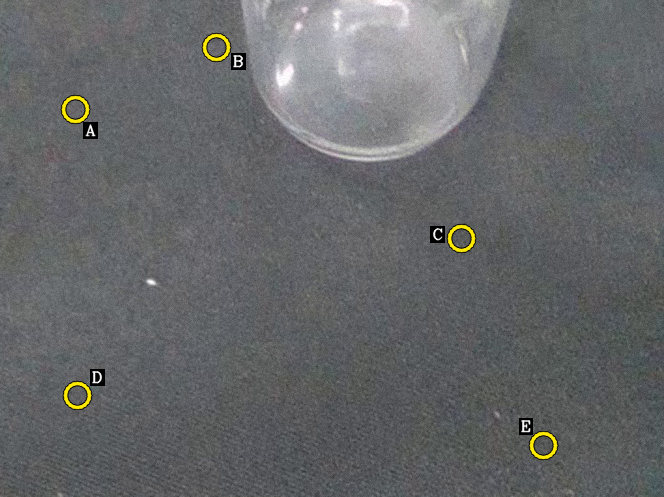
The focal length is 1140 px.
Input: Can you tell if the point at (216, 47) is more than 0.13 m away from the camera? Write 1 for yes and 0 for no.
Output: 1
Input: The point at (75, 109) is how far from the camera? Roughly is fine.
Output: In this image, the depth of the point at (75, 109) is roughly 0.24 m.
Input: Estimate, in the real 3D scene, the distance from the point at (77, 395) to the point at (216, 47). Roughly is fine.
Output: The Euclidean distance from the point at (77, 395) to the point at (216, 47) measures 0.08 m.
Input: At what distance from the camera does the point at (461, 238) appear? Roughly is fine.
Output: From the lens, the point at (461, 238) is about 0.23 m away.
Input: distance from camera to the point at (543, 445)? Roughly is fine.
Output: The depth at the point at (543, 445) is 0.21 m.
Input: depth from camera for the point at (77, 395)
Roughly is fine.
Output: The depth of the point at (77, 395) is 0.22 m.
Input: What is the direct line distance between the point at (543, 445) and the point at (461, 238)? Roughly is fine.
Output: The vector from the point at (543, 445) to the point at (461, 238) has a length of 0.04 m.
